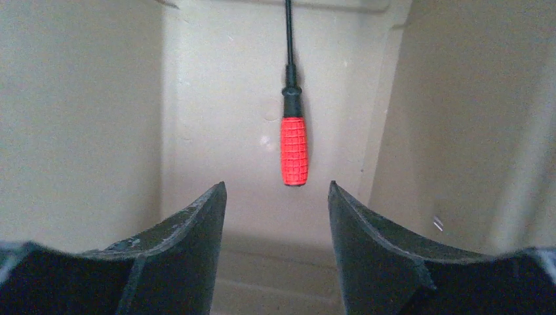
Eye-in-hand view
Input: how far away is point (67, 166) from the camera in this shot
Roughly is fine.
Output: About 17 centimetres.
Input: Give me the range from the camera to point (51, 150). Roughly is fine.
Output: About 16 centimetres.
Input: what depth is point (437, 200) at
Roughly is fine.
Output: About 14 centimetres.
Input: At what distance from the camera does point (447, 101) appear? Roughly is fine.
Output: About 14 centimetres.
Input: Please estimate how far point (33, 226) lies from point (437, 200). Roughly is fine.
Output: About 21 centimetres.
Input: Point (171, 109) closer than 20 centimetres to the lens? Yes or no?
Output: No.
